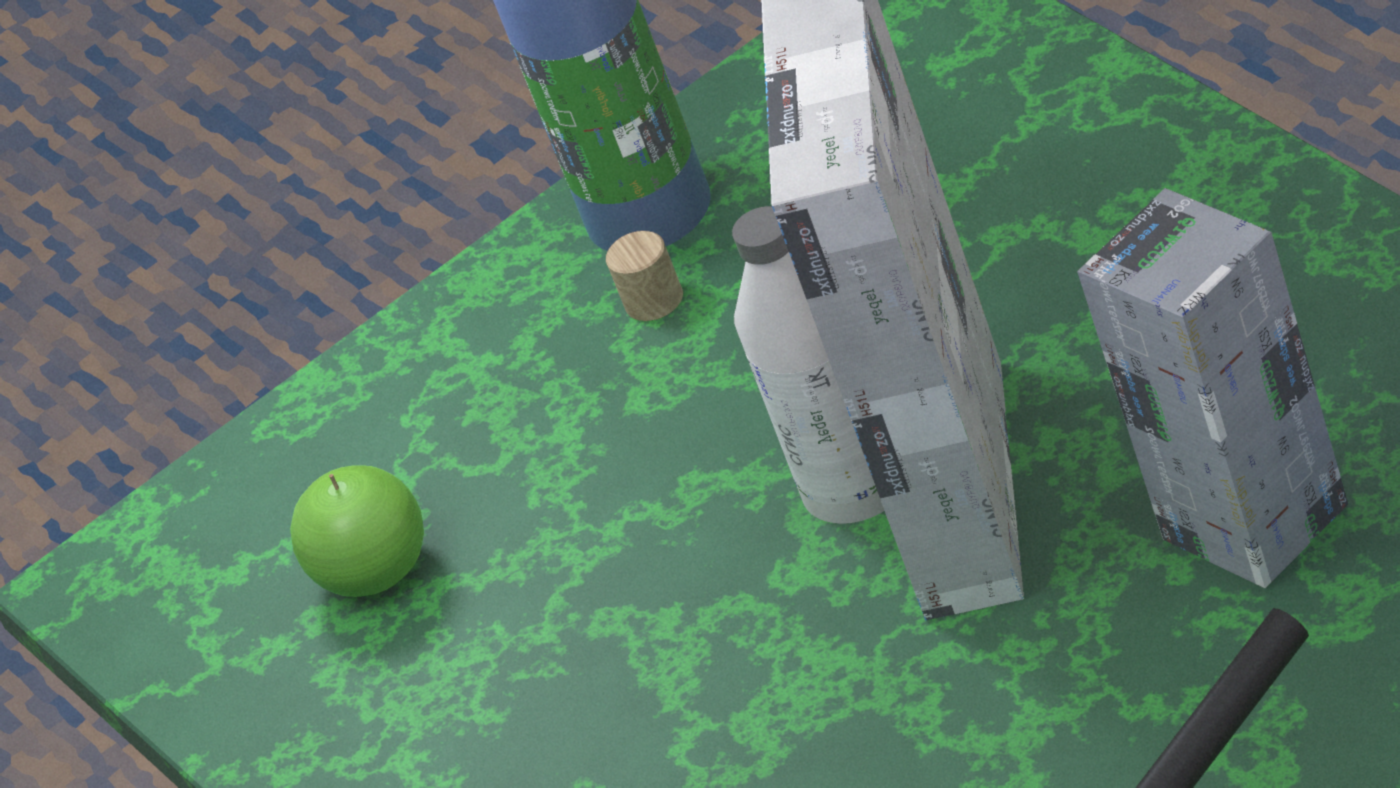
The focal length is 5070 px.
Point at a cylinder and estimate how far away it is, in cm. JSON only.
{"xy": [644, 275], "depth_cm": 285.8}
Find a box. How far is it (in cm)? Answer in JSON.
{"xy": [1214, 385], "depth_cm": 250.3}
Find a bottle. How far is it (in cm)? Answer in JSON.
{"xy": [798, 378], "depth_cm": 264.4}
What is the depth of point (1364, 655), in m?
2.54
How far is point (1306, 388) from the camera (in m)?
2.56
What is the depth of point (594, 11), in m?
2.81
